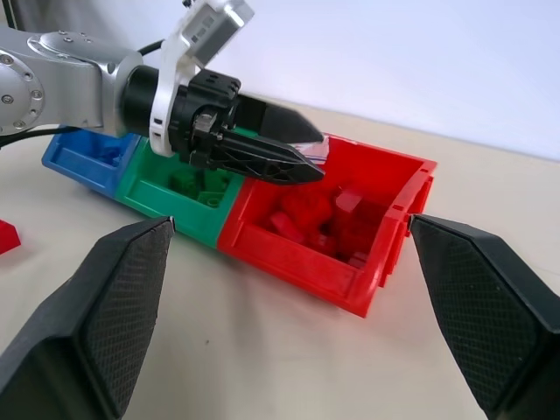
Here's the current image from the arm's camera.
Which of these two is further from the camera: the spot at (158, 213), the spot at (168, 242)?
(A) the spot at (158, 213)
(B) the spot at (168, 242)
(A) the spot at (158, 213)
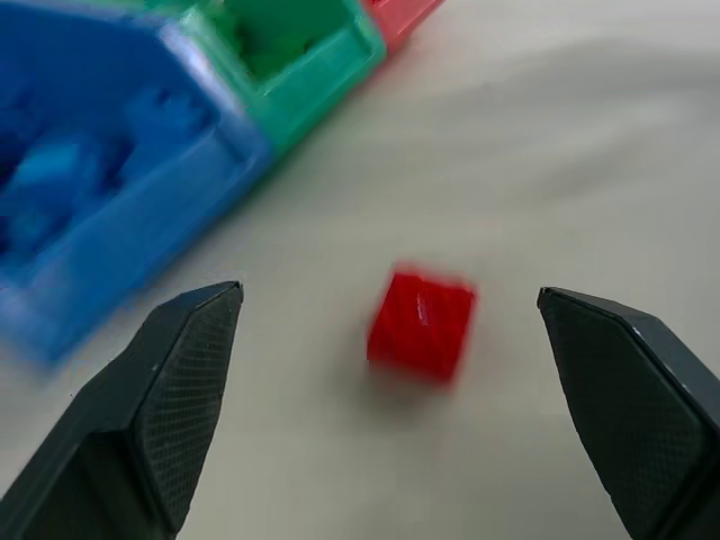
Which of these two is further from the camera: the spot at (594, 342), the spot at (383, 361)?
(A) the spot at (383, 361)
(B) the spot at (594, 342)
(A) the spot at (383, 361)
